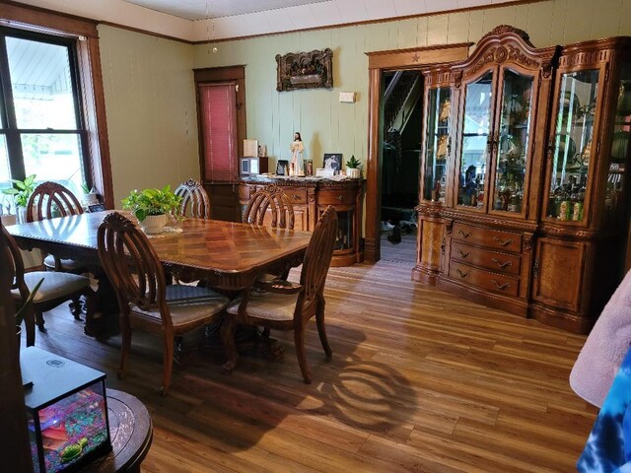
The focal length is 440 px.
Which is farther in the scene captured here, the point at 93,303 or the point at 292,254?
the point at 93,303

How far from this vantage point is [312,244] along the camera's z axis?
2.33m

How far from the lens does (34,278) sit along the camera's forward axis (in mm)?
3016

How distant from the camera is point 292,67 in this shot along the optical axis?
5105 mm

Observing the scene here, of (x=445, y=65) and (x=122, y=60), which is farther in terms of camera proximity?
(x=122, y=60)

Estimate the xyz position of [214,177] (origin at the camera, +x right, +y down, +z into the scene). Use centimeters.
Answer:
(-134, -78, 584)

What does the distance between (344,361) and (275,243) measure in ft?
2.82

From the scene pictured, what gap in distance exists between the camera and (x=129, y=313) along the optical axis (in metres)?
2.51

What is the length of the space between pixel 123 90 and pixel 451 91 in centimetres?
345

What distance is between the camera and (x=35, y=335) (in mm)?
2928

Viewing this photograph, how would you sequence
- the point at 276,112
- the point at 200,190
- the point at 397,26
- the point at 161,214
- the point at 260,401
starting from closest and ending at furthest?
the point at 260,401
the point at 161,214
the point at 200,190
the point at 397,26
the point at 276,112

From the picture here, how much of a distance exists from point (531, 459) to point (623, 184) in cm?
229

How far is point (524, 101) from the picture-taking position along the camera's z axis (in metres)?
3.48

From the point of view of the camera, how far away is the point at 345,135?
16.4 feet

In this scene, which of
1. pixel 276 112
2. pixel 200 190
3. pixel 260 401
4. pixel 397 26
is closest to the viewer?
pixel 260 401

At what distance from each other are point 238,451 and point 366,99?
12.7ft

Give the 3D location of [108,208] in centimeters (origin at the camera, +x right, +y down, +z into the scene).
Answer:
(-226, -31, 483)

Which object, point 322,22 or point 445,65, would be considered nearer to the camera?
point 445,65

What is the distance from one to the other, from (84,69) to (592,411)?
511 cm

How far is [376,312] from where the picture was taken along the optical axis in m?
3.58

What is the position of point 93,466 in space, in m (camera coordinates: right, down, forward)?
(-0.52, 0.54, 1.04)

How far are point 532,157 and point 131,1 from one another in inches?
167

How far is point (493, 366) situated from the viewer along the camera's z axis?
2.74m
